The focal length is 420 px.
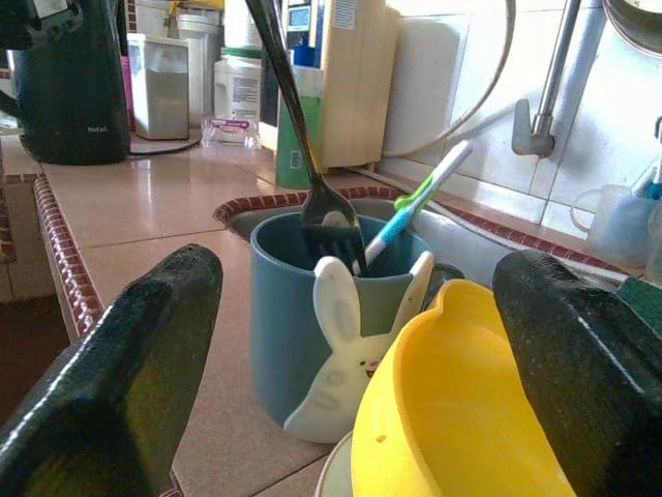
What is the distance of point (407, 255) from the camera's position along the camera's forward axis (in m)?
0.215

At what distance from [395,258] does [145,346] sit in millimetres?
172

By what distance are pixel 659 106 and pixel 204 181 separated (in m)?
0.592

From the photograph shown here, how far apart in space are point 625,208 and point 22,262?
779 millimetres

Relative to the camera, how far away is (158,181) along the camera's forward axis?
0.604 m

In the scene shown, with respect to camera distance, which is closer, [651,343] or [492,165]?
[651,343]

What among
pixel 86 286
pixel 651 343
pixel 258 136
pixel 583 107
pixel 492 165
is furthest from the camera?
pixel 258 136

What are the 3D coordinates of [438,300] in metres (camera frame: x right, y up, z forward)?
(0.040, -0.022, 0.158)

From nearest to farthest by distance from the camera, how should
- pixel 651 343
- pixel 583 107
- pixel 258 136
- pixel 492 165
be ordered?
1. pixel 651 343
2. pixel 583 107
3. pixel 492 165
4. pixel 258 136

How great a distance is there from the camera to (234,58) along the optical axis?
2.892 feet

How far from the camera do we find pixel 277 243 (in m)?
0.215

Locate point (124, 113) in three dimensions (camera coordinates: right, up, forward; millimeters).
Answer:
(-340, 210, 674)

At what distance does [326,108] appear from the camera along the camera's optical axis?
0.660 meters

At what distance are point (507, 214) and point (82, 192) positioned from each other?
596 mm

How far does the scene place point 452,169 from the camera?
0.208 m

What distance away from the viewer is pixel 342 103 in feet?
2.232

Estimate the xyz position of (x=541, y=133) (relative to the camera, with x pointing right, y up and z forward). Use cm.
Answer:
(27.5, 14.4, 54.6)

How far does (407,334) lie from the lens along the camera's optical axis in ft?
0.431

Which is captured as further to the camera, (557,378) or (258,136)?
(258,136)

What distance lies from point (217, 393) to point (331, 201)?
0.125m

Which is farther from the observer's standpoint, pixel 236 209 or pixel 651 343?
pixel 236 209

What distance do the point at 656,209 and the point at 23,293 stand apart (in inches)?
32.07

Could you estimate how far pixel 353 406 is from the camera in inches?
7.07
